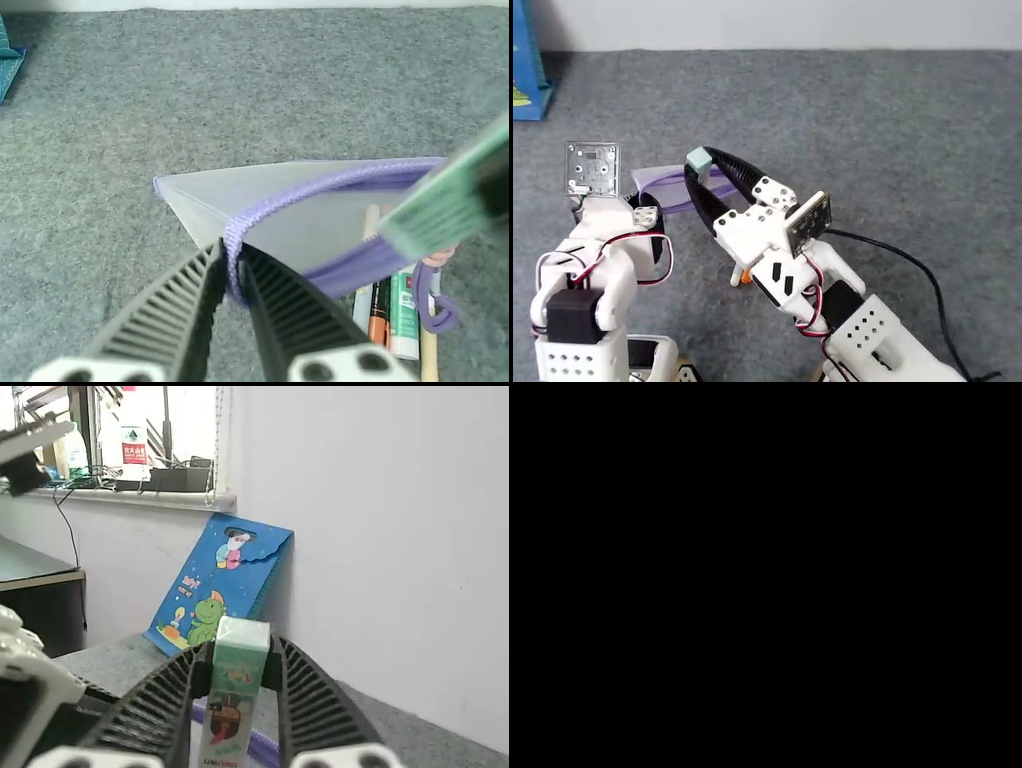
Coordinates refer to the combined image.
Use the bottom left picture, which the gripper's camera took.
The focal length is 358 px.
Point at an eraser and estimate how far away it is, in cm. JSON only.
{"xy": [235, 705], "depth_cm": 11.7}
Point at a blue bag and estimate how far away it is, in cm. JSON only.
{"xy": [219, 585], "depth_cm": 58.8}
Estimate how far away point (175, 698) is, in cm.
9.2
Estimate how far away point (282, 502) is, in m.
0.57
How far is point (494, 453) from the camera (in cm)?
38.0
